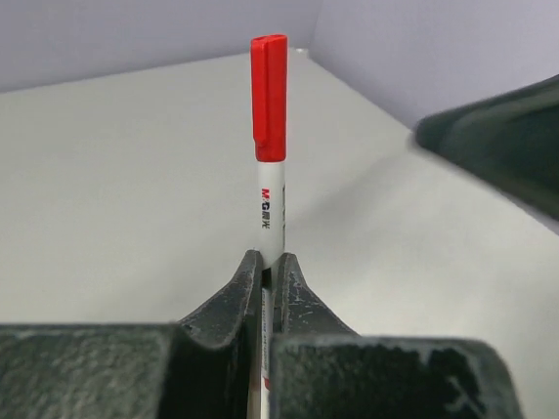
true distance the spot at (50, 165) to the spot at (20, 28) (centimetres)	18.6
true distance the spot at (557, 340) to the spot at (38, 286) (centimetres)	54.1
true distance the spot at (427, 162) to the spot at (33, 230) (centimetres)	54.5
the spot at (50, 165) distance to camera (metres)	0.438
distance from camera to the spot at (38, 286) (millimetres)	337
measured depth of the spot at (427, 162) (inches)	24.2
